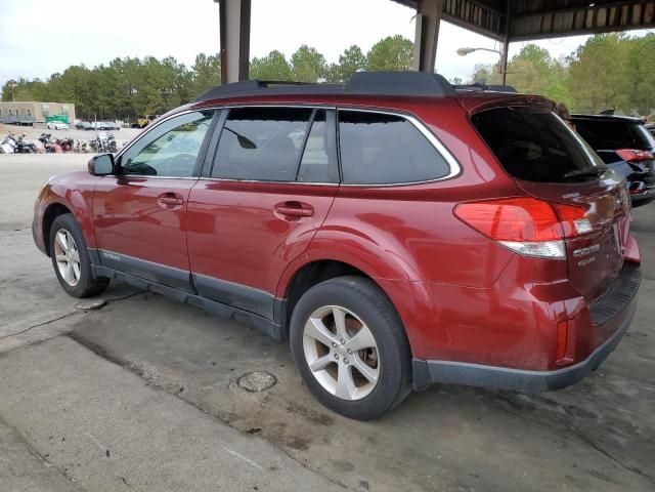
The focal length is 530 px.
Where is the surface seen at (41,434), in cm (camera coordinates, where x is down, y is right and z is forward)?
(97, -148, 276)

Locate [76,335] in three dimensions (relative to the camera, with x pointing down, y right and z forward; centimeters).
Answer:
(67, -189, 402)

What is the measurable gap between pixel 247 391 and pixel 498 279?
171 centimetres

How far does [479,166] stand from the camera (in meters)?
2.41

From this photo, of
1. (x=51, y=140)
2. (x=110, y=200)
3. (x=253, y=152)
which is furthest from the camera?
(x=51, y=140)

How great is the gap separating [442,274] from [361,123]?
37.6 inches

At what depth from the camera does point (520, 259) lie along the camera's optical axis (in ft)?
7.40

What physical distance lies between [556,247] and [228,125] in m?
2.20

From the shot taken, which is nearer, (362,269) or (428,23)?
(362,269)

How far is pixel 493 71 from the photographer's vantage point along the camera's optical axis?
203ft

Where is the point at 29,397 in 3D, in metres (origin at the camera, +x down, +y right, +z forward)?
(0.88, -1.74, 3.12)

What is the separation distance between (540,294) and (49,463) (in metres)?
2.38

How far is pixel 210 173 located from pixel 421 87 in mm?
1508

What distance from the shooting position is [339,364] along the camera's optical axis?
9.61ft

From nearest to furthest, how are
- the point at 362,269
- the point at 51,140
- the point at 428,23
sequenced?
the point at 362,269 < the point at 428,23 < the point at 51,140

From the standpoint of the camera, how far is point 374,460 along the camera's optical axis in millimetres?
2588

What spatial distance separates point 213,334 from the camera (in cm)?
406

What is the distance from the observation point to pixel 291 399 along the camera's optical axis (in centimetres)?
314

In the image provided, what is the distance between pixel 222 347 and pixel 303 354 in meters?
1.00

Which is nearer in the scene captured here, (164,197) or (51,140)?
(164,197)

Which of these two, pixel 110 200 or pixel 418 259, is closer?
pixel 418 259

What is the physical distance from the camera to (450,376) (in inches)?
99.7

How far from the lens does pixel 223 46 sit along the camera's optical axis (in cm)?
1079
